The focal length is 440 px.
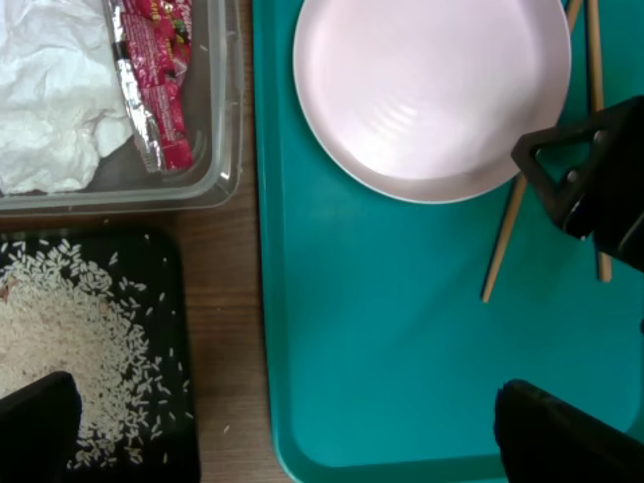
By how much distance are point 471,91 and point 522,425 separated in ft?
0.892

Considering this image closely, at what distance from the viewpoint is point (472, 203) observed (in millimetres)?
322

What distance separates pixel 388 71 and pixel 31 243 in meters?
0.271

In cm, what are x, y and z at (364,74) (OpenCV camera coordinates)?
(2.8, -11.4, 30.1)

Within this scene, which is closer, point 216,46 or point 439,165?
point 216,46

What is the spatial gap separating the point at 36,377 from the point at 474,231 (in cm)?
32.7

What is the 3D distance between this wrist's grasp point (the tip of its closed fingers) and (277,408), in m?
0.230

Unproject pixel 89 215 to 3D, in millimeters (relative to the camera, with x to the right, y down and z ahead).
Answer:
(-161, -18, 290)

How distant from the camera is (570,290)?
1.111 feet

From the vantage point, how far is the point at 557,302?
338 mm

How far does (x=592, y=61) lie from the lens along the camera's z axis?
12.74 inches

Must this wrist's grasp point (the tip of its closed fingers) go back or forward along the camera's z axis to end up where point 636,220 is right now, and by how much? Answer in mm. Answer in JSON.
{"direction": "forward", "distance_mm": 91}

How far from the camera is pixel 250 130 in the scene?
0.969 feet

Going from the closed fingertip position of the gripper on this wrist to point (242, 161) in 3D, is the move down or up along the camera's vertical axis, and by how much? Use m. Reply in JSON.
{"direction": "up", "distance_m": 0.089}

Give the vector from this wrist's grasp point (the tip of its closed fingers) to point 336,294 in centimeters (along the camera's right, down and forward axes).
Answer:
(1.8, 0.4, 22.0)

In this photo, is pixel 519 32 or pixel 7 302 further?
pixel 519 32

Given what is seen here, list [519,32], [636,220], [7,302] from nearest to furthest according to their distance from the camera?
[636,220] → [7,302] → [519,32]

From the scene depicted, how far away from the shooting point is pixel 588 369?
34.7 cm

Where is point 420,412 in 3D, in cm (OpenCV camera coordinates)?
(7.3, 12.8, 33.0)

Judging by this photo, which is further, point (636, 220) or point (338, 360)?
point (338, 360)

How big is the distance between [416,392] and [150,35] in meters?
0.300

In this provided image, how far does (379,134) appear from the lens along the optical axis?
306mm

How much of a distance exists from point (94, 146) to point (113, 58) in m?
0.056

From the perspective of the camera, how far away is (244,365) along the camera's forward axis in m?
0.313

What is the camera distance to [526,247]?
331 millimetres

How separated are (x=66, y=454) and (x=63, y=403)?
0.012m

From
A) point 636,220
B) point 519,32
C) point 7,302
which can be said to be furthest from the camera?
point 519,32
